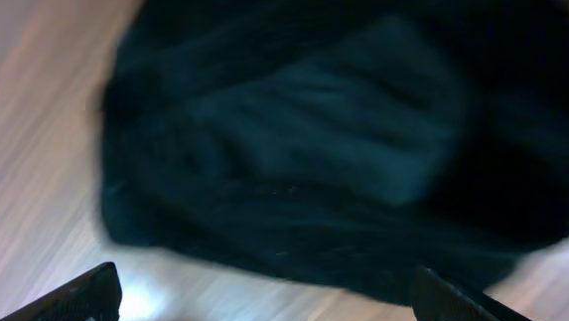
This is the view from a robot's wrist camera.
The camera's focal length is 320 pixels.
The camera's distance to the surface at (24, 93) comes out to 40 cm.
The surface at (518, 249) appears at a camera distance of 26 cm.
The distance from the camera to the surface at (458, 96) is 26 cm.
